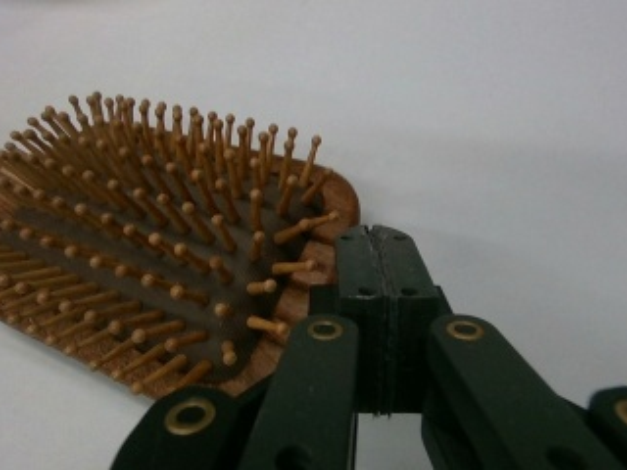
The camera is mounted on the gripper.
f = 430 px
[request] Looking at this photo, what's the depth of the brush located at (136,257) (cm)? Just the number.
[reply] 11.3
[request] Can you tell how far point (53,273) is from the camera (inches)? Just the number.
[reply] 4.7
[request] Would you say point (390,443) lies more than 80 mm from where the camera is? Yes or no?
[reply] Yes.
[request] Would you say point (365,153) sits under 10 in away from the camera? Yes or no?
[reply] Yes.
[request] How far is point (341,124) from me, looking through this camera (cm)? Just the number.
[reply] 17.3
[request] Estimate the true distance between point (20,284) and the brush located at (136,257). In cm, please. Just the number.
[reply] 3.0
